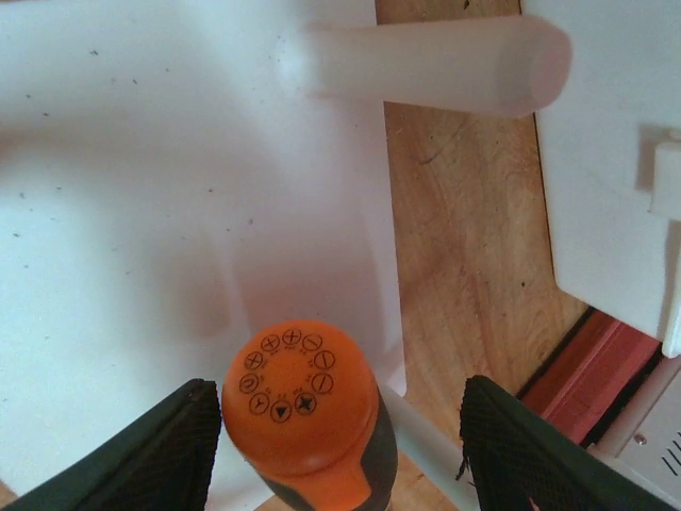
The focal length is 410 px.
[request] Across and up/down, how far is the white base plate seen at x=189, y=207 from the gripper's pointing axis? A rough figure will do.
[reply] left: 0.04 meters, up: 0.04 meters
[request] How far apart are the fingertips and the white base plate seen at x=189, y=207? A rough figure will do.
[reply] 0.06 meters
